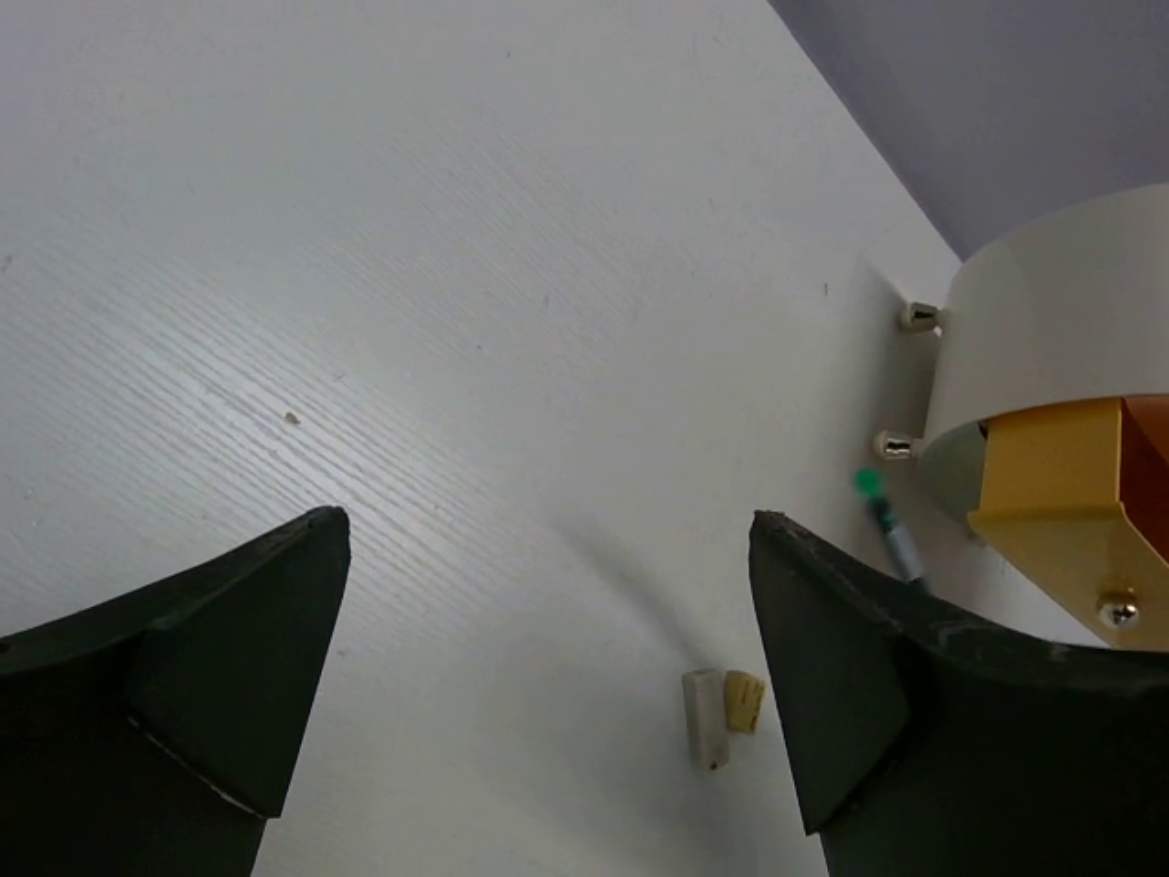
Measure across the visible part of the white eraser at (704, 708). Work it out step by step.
Actual size ≈ 5.4 cm
Edges: (701, 671), (711, 769)
Apparent size = sqrt((711 - 701)^2 + (769 - 671)^2) = 99 px
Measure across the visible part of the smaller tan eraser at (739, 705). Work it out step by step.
Actual size ≈ 3.3 cm
Edges: (734, 729), (748, 674)
Apparent size = sqrt((748 - 734)^2 + (729 - 674)^2) = 57 px
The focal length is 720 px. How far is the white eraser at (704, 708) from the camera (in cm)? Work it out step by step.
Distance = focal length * actual size / apparent size = 720 * 5.4 / 99 = 39.3 cm
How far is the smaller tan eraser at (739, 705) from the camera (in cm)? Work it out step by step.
Distance = focal length * actual size / apparent size = 720 * 3.3 / 57 = 41.7 cm
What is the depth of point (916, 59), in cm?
58.5
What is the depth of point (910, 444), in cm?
54.0
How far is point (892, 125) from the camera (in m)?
0.635
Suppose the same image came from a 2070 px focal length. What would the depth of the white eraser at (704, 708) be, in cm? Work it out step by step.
Distance = focal length * actual size / apparent size = 2070 * 5.4 / 99 = 112.9 cm
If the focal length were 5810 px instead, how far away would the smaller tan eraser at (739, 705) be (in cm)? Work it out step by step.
Distance = focal length * actual size / apparent size = 5810 * 3.3 / 57 = 336.4 cm
